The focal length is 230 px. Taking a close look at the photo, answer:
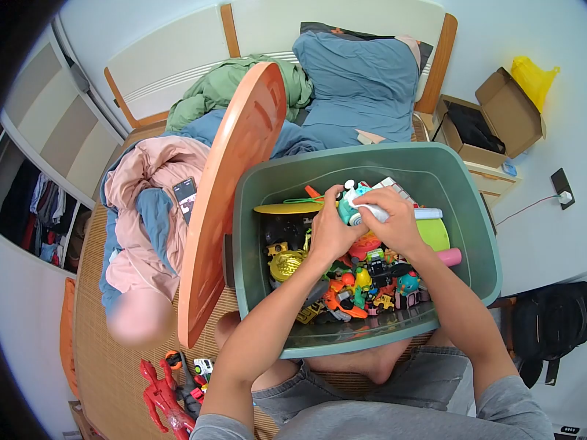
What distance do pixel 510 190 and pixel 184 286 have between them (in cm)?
113.0

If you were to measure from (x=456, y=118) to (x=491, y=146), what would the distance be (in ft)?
0.576

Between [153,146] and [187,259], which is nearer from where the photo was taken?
[187,259]

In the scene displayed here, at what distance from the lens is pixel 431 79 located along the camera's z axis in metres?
0.623

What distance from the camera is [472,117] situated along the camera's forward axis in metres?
0.623

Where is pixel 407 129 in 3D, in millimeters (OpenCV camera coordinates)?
(386, -323, 668)

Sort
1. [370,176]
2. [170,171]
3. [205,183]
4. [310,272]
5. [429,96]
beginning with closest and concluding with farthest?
1. [205,183]
2. [310,272]
3. [370,176]
4. [170,171]
5. [429,96]

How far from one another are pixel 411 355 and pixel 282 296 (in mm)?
428

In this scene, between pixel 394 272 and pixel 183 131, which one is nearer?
pixel 394 272

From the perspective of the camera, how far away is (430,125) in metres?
0.732

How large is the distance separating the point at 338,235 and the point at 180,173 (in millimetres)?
509

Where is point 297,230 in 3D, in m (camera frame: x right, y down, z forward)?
(0.009, 0.024, 0.512)

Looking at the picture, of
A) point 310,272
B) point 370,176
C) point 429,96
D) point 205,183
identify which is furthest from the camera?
point 429,96

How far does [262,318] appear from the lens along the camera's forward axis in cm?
29.5

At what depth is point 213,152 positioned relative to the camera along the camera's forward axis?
0.251 m

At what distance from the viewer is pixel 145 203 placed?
1.814ft

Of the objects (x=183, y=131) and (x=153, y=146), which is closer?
(x=153, y=146)

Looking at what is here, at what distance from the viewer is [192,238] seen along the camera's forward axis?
0.270 m

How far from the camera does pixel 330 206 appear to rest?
0.375 meters

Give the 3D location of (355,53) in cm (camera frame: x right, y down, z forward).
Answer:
(17.6, -54.8, 57.0)

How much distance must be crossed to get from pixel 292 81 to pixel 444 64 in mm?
575

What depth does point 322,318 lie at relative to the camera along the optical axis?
541 mm

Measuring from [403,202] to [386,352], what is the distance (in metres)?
0.402
